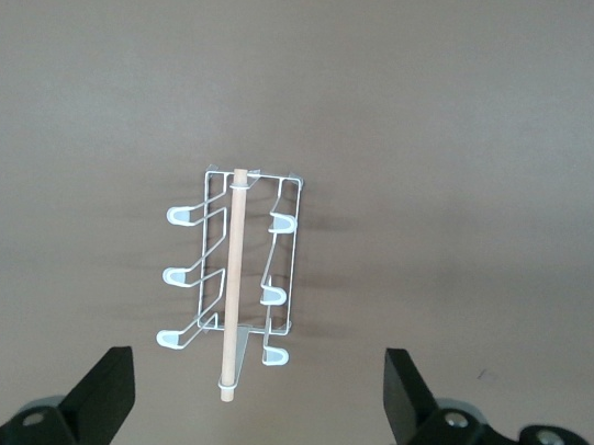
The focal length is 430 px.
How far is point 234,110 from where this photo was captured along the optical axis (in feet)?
1.91

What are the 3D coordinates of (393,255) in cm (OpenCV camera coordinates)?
(13.9, 4.8, 61.7)

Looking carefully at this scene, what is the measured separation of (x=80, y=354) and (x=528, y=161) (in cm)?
71.2

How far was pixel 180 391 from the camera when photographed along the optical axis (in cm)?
64.9

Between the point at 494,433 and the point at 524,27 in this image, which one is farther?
the point at 524,27

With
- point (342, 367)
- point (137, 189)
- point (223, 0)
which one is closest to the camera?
point (223, 0)

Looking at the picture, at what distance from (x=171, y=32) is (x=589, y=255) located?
66.7cm

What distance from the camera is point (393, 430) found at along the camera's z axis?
14.0 centimetres

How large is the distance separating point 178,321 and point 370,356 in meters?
0.29

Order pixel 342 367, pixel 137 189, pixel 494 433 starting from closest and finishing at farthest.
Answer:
pixel 494 433 < pixel 137 189 < pixel 342 367

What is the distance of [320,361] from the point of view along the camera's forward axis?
2.106 ft

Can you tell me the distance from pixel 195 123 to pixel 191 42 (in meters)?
0.11

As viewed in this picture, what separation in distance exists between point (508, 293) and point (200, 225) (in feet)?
1.50

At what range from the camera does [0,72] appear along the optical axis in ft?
1.87

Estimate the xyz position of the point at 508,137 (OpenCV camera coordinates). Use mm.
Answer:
(293, -118, 591)

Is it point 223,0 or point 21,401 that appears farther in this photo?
point 21,401

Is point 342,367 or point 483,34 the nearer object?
point 483,34

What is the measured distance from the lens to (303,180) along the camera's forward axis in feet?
1.96

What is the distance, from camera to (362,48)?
22.46 inches

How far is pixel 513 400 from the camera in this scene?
0.65 metres

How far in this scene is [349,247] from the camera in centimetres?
61.4

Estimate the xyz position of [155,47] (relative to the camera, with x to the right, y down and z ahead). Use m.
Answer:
(-0.193, -0.239, 0.568)

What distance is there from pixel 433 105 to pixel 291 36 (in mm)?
215
